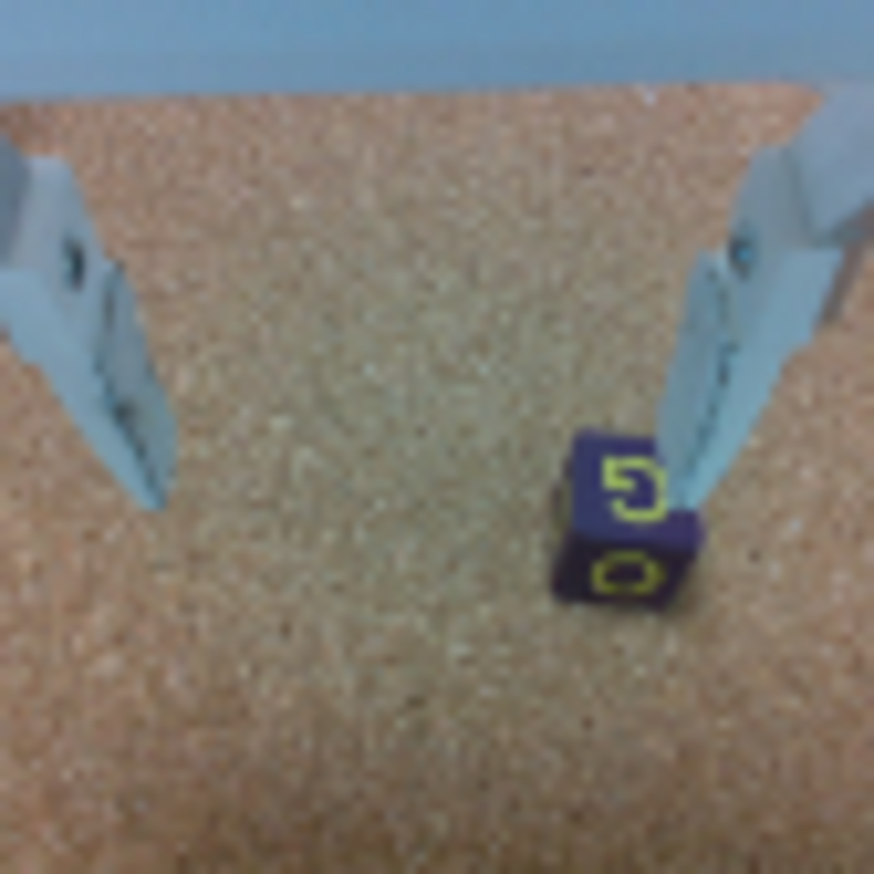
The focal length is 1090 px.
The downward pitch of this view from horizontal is 54 deg.
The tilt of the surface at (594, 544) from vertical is 6 deg.
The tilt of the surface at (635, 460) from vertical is 89 deg.
